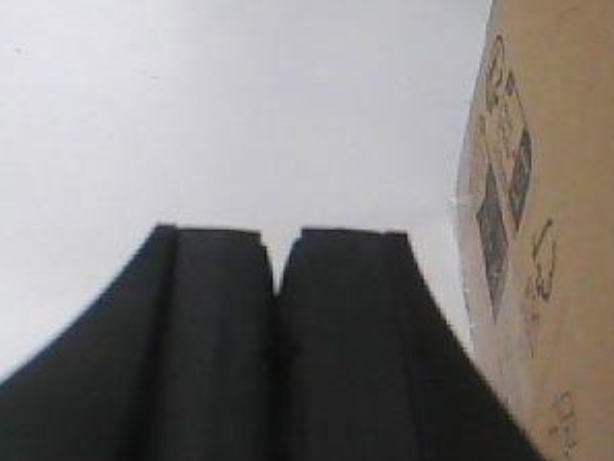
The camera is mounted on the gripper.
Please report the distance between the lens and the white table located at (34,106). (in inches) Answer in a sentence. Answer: From the lens, the white table located at (34,106) is about 18.7 in away.
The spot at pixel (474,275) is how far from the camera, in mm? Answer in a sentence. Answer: Relative to the camera, the spot at pixel (474,275) sits at a depth of 366 mm.
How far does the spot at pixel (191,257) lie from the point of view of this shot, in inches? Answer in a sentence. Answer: The z-distance from the camera to the spot at pixel (191,257) is 4.2 in.
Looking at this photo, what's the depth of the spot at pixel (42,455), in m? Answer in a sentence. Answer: From where the picture was taken, the spot at pixel (42,455) is about 0.072 m away.
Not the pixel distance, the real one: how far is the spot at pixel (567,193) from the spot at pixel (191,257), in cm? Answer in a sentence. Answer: From the spot at pixel (567,193) to the spot at pixel (191,257) it is 14.9 cm.
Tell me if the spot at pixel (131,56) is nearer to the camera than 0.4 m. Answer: no
